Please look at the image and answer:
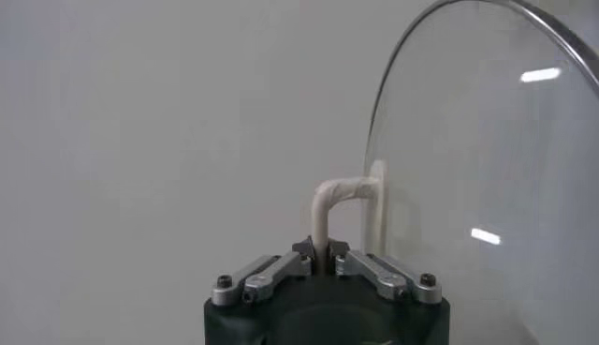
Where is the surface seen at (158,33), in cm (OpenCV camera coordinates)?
(-27.2, -27.8, 59.2)

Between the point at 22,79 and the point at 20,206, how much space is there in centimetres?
26.2

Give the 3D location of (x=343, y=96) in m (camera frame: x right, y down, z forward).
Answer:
(0.077, -0.144, 0.548)

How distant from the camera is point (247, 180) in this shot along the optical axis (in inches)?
22.95

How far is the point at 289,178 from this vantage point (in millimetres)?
569

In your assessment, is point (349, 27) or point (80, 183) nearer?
point (349, 27)

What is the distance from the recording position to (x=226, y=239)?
0.593 m

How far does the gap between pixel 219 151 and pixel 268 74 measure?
6.69 inches

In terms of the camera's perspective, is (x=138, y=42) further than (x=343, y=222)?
Yes

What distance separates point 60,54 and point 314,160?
1.809 feet

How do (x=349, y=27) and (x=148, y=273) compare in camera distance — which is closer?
(x=349, y=27)

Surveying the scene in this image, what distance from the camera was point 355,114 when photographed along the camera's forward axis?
0.545m

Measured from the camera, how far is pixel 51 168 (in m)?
0.629

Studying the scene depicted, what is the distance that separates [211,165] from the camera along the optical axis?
0.593 metres

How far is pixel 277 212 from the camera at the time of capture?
574mm

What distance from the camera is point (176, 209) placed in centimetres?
60.7

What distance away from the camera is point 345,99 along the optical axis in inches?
21.56

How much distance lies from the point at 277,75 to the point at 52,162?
1.624 ft

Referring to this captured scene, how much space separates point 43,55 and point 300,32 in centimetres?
52.1

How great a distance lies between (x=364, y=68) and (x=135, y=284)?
613mm

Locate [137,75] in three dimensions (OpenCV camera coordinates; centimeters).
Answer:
(-31.9, -20.0, 60.2)
